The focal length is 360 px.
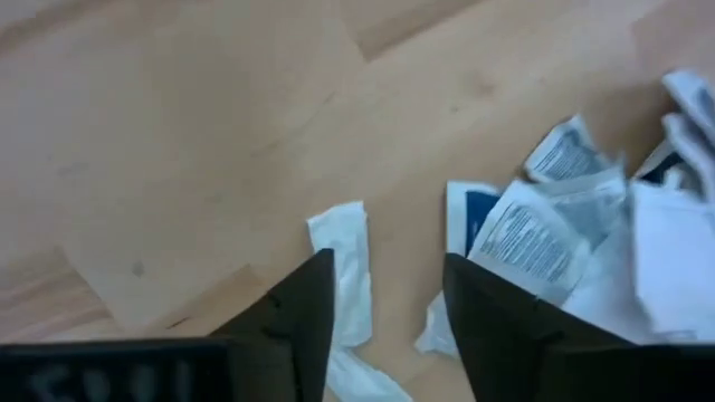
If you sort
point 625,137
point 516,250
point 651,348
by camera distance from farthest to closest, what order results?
point 625,137 → point 516,250 → point 651,348

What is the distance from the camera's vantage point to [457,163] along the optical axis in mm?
160

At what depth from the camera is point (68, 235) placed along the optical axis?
12.2 centimetres

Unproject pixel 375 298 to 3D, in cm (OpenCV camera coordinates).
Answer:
(0.7, 4.1, 15.6)

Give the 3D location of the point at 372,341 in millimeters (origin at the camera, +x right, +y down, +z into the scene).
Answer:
(5, 60, 158)

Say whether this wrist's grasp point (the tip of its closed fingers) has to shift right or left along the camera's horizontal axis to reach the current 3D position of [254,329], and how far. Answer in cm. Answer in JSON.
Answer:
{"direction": "left", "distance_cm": 2.8}

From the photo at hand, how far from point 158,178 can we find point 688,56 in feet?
0.879

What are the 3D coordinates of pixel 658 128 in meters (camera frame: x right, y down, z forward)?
(0.160, -0.041, 0.192)

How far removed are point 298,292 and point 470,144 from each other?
11.4 cm

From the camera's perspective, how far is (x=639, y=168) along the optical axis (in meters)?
0.189

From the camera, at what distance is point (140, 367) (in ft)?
0.117

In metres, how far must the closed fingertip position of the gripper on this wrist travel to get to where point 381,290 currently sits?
0.051

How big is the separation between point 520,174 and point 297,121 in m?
0.106

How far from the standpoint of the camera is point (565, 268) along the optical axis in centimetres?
15.2

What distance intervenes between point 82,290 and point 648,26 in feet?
0.918

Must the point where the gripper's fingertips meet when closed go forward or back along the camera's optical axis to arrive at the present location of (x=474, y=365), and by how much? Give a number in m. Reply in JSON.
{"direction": "back", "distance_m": 0.024}

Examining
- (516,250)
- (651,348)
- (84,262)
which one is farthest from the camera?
(516,250)

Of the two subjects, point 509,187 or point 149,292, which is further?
point 509,187

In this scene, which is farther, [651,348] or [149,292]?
[149,292]

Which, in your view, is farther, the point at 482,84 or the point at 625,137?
the point at 625,137

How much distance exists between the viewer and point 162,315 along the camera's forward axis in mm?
133

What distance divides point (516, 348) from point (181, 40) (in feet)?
0.448

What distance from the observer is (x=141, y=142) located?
0.125 meters

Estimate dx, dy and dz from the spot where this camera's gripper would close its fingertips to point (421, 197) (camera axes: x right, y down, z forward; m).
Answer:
(0.016, -0.022, 0.048)

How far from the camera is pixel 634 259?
0.437 ft

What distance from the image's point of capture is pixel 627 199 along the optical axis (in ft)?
0.468

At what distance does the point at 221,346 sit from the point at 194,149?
0.360 ft
